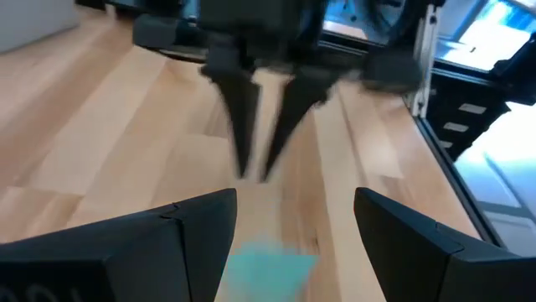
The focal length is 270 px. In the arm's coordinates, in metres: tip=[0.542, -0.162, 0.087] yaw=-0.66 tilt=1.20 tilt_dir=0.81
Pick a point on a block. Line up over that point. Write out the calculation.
Block: pixel (270, 264)
Spot straight below the gripper: (253, 286)
Error right in the picture ≈ 0.010 m
Error up in the picture ≈ 0.014 m
Picture right, in the arm's axes = (cos(yaw), sin(yaw)) = (cos(-0.66), sin(-0.66)) = (0.790, -0.613)
Picture up, in the arm's axes = (-sin(yaw), cos(yaw)) = (0.613, 0.790)
Move = error right · picture right + error up · picture up = 0.010 · (0.790, -0.613) + 0.014 · (0.613, 0.790) = (0.016, 0.005) m
Target = tip + move = (0.542, -0.162) + (0.016, 0.005) = (0.558, -0.157) m
Length of the move = √(0.016² + 0.005²) = 0.017 m
Lined up before the move (within 0.02 m)? 0.017 < 0.02, so yes
